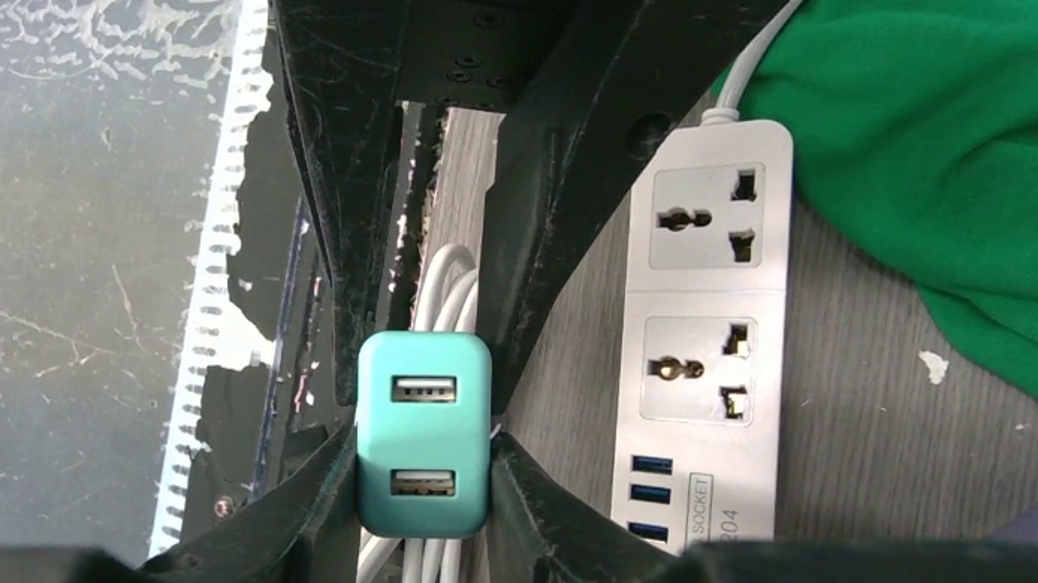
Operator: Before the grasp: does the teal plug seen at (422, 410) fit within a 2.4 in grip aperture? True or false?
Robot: true
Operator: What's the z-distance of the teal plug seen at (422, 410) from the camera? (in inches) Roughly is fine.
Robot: about 5 in
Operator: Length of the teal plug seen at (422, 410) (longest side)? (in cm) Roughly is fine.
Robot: about 4 cm
